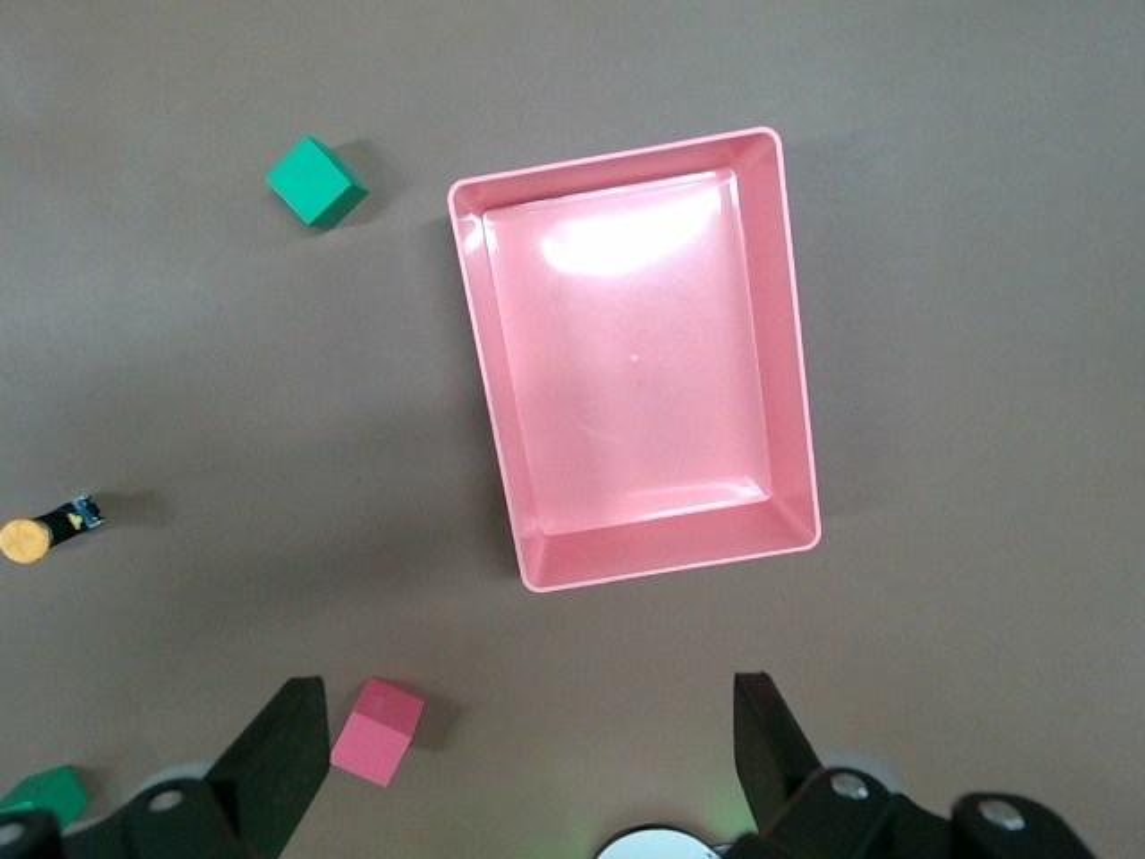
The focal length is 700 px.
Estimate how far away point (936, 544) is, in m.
0.648
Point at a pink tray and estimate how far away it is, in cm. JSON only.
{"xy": [630, 276], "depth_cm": 59.8}
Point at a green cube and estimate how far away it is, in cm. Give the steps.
Pixel: (312, 178)
Edge pixels: (293, 208), (341, 160)
Apparent size = sqrt((341 - 293)^2 + (208 - 160)^2) = 68 px
Physical size ≈ 5.3 cm
Distance from the camera = focal length * physical size / apparent size = 700 * 5.3 / 68 = 54.6 cm
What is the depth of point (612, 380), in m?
0.618
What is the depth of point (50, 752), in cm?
70.1
